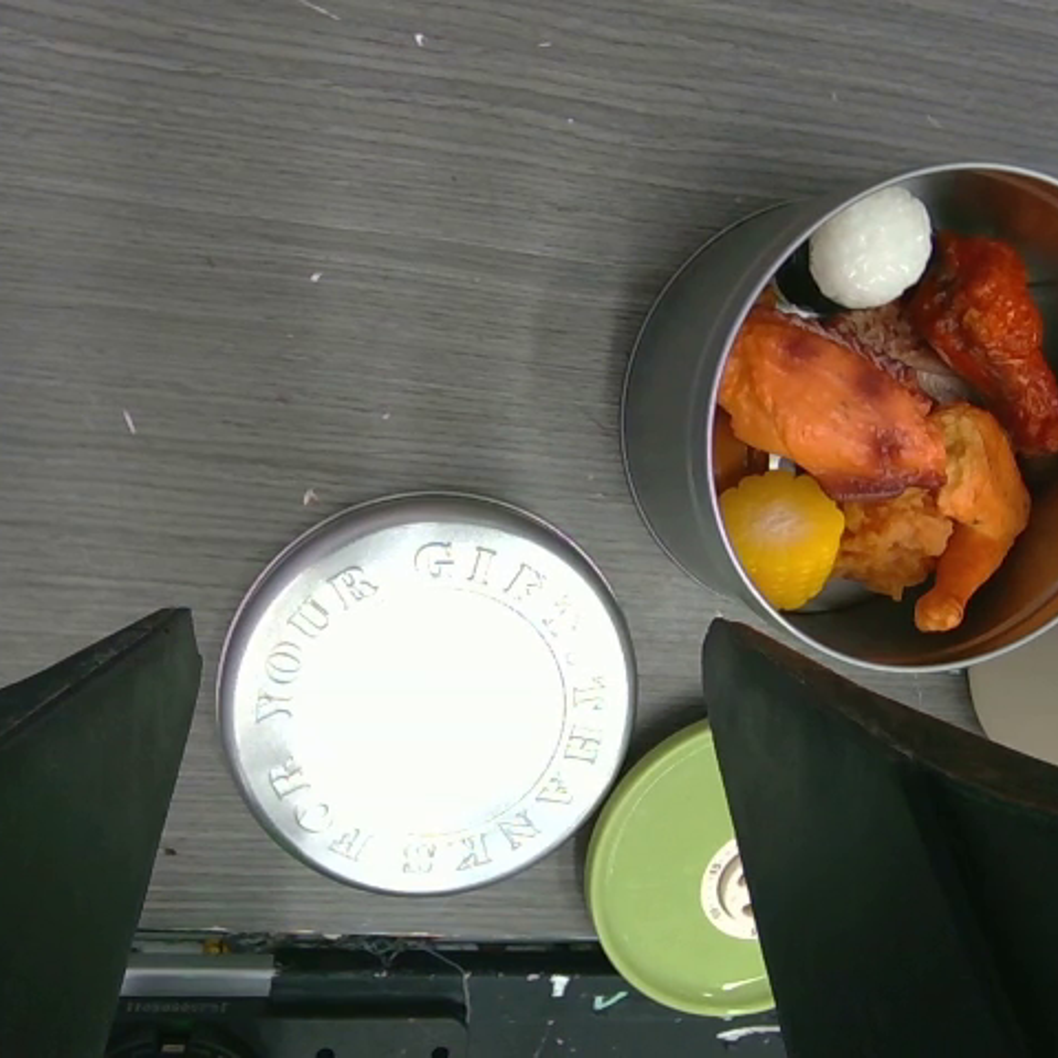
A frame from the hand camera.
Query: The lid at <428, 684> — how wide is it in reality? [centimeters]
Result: 13.0 centimeters
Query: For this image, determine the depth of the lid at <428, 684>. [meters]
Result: 0.266 meters
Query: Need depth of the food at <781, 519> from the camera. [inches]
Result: 9.6 inches
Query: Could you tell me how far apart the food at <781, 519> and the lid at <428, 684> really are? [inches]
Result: 4.5 inches
